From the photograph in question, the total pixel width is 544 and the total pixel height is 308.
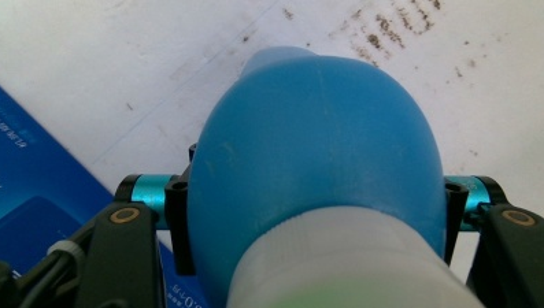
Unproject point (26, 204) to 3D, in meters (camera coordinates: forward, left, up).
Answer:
(0.167, 0.137, -0.028)

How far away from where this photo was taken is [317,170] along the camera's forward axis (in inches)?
2.86

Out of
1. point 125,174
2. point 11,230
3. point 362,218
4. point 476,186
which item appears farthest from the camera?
point 125,174

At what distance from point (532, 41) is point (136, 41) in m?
0.27

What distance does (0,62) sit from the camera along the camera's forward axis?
19.9 cm

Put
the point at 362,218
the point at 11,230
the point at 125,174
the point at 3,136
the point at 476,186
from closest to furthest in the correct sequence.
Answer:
the point at 362,218, the point at 476,186, the point at 11,230, the point at 3,136, the point at 125,174

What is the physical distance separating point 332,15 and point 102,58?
15.6cm

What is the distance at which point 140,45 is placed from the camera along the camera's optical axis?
198 mm

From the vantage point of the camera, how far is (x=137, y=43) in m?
0.20

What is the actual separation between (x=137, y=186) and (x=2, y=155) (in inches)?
5.13

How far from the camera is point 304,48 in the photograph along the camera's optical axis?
0.652 feet

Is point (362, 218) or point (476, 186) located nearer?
point (362, 218)

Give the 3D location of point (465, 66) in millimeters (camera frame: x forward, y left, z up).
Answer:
(206, -136, 62)

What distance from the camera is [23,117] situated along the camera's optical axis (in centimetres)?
20.3

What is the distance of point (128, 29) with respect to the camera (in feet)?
0.64

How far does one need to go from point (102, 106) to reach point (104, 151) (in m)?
0.03

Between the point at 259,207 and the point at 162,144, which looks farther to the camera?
the point at 162,144

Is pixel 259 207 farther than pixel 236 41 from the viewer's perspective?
No

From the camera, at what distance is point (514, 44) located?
0.662 ft

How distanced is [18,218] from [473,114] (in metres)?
0.30

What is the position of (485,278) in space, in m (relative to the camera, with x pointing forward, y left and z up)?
(0.080, -0.059, -0.034)

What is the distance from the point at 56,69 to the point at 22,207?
0.10m

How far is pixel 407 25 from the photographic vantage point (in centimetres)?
19.7
